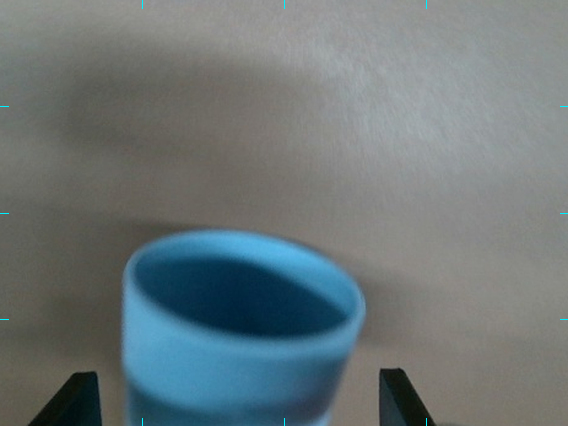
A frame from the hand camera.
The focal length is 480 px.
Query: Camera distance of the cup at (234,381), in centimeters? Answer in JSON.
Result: {"estimate_cm": 12.7}
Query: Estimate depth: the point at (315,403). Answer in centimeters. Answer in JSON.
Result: {"estimate_cm": 14.4}
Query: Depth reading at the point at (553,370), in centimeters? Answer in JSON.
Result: {"estimate_cm": 20.6}
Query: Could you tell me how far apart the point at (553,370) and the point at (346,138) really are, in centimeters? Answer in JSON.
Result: {"estimate_cm": 13.6}
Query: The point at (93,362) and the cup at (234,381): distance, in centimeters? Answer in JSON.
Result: {"estimate_cm": 10.2}
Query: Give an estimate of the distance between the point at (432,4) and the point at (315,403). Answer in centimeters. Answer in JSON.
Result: {"estimate_cm": 14.1}
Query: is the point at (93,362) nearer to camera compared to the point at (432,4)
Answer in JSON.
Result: {"estimate": false}
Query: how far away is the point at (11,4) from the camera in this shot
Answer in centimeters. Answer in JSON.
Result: {"estimate_cm": 16.5}
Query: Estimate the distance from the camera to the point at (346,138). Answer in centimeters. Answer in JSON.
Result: {"estimate_cm": 17.9}
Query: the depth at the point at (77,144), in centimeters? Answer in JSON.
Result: {"estimate_cm": 17.8}
